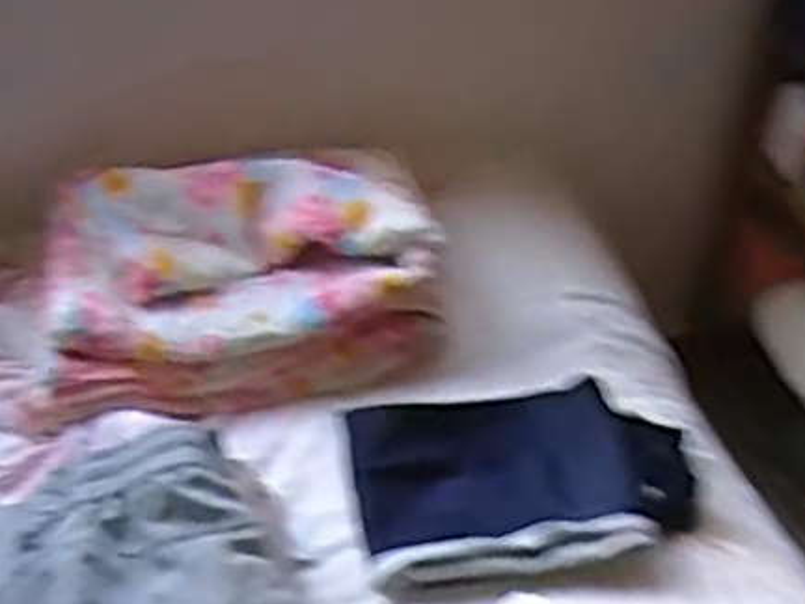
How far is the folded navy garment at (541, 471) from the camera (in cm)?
111.0
